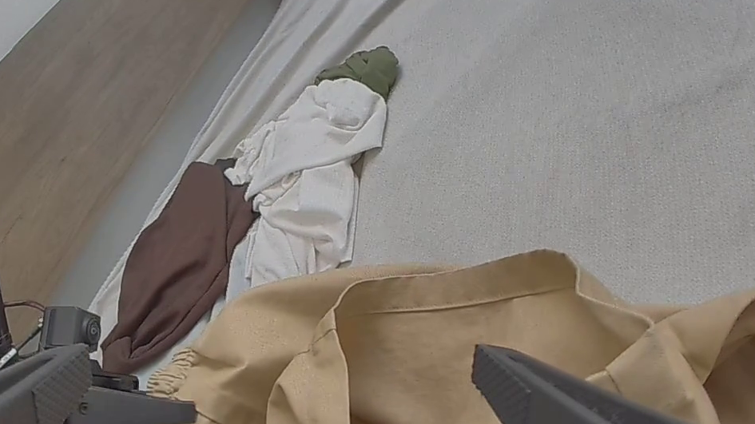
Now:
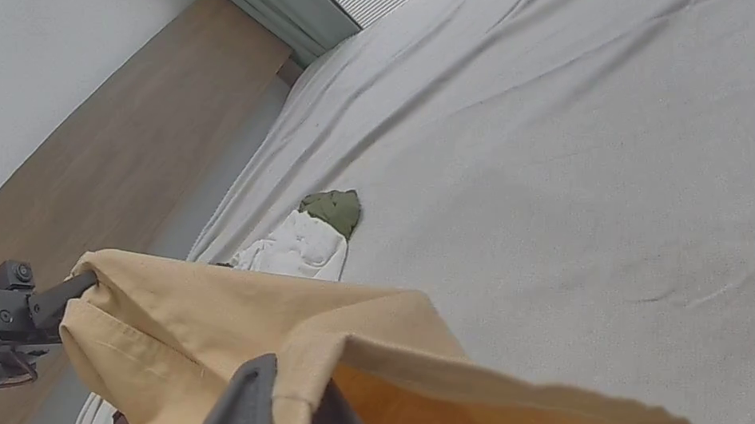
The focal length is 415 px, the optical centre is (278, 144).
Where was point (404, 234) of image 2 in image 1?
[466, 76]
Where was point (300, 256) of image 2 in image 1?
[328, 121]
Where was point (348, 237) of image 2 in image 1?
[387, 96]
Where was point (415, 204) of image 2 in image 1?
[473, 45]
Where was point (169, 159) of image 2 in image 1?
[156, 62]
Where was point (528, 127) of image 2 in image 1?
out of view
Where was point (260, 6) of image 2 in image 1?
out of view
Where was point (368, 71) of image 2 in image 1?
out of view
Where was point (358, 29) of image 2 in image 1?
out of view
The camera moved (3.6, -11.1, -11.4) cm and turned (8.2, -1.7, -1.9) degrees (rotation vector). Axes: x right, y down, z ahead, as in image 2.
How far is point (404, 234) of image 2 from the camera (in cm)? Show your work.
Match in image 1: (466, 76)
Lens distortion: too large to triangulate
Depth ≈ 47.5 cm
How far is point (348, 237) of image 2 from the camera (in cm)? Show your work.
Match in image 1: (387, 96)
Lens distortion: small
Corrected for the turn = (387, 96) rotated by (-8.2, 1.7, 1.9) degrees = (400, 159)
Disparity in y = 159 - 237 = -78 px
Pixels from centre = 159 - 144 = 15 px
Depth = (focal length · move down - pixels from centre · move ahead) / disparity = (415 · (-11.1) - 15 · (-11.4)) / (-78) = (-4606.5 - (-171)) / (-78) = -4435.5 / (-78) = 56.9 cm
